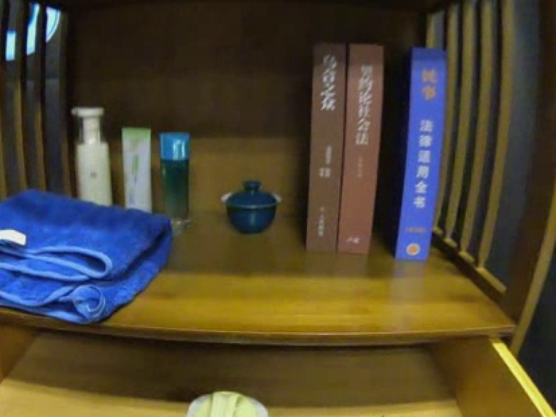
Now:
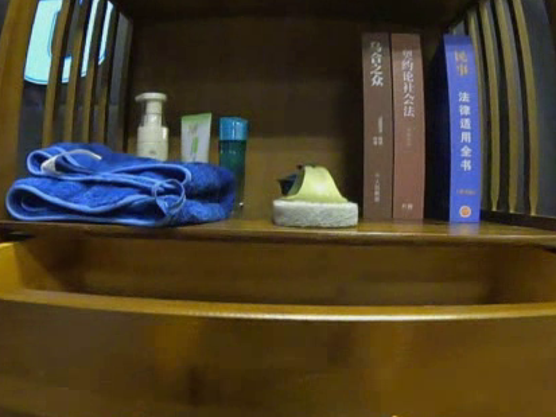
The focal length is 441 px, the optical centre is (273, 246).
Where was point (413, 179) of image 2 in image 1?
[362, 212]
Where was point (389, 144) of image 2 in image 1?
[338, 176]
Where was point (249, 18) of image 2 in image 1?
[197, 2]
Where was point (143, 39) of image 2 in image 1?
[80, 31]
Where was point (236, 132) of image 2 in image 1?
[178, 150]
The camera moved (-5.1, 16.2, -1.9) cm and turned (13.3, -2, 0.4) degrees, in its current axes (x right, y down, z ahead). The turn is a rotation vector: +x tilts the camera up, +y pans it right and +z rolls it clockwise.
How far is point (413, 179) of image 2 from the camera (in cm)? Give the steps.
Match in image 1: (362, 212)
Lens distortion: too large to triangulate
Depth ≈ 50.1 cm
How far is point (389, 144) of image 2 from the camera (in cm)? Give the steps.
Match in image 1: (338, 176)
Lens distortion: too large to triangulate
Depth ≈ 49.7 cm
